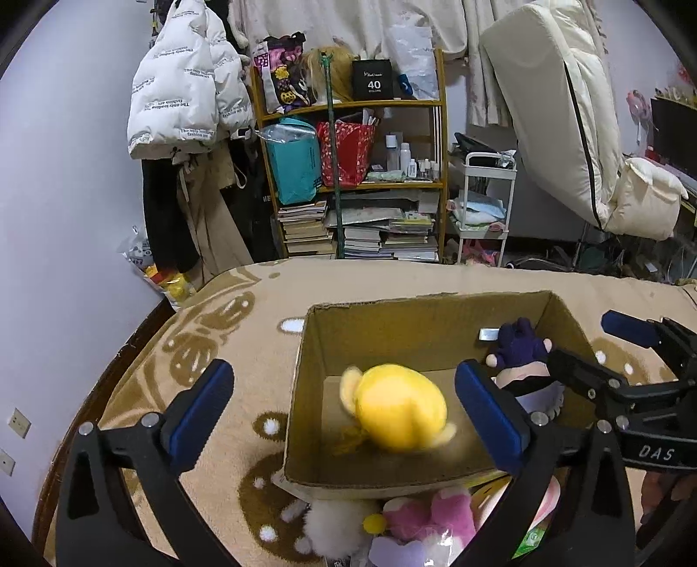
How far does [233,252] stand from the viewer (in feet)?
3.40

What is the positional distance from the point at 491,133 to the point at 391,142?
0.51m

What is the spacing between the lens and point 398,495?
0.453 ft

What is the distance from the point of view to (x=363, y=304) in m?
0.22

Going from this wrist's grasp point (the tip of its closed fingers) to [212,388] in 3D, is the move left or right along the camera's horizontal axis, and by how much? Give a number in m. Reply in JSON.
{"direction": "left", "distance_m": 0.047}

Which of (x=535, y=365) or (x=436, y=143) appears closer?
(x=535, y=365)

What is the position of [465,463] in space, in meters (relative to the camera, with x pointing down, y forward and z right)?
(0.164, 0.188, 0.111)

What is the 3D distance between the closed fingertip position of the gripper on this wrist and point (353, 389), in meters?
0.13

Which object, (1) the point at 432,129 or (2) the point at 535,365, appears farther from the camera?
(1) the point at 432,129

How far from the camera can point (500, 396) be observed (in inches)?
2.96

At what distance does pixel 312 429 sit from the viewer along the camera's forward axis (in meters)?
0.19

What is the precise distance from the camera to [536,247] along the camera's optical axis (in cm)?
122.6

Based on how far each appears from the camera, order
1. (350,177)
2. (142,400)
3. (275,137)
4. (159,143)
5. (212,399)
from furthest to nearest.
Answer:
(350,177) > (275,137) > (159,143) > (142,400) > (212,399)

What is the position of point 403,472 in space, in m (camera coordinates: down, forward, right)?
(0.166, 0.193, 0.052)

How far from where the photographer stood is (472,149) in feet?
2.34

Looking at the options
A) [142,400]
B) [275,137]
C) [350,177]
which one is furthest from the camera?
[350,177]

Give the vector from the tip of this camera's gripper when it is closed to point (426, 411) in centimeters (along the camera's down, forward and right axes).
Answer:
(7.0, 6.8, 6.8)

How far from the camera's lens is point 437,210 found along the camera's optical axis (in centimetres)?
104.5

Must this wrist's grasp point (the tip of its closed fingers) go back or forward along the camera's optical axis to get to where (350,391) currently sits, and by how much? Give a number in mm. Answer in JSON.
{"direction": "forward", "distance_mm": 113}

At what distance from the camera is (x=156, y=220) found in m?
0.78

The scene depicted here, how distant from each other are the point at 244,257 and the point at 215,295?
628mm

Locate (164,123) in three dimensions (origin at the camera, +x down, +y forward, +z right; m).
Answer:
(-0.422, 0.488, -0.472)

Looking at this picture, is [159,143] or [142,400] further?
[159,143]

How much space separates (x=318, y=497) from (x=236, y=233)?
101.8cm

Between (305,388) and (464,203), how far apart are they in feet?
2.73

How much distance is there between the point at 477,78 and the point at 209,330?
1245 mm
